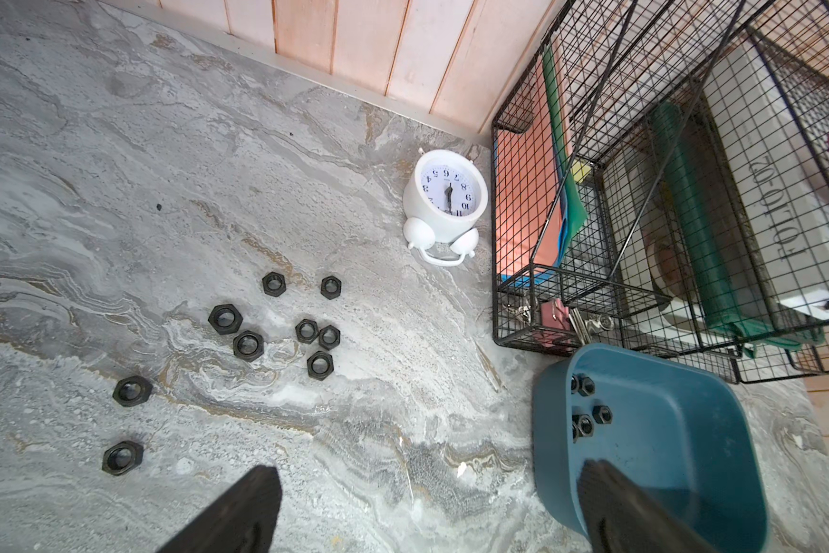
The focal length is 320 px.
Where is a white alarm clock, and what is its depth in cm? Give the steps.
Location: (446, 195)
Endpoints: (429, 262), (456, 153)
Size in the image = √((456 − 429)² + (262 − 153)²) = 112 px
Actual size ≈ 11.7 cm
Distance = focal length × actual size ÷ size in the image = 320 × 11.7 ÷ 112 = 33.4 cm
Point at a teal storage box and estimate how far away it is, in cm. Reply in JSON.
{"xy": [677, 443], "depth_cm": 37.6}
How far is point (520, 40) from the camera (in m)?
0.362
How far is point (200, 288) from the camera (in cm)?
26.2
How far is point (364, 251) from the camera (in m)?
0.322
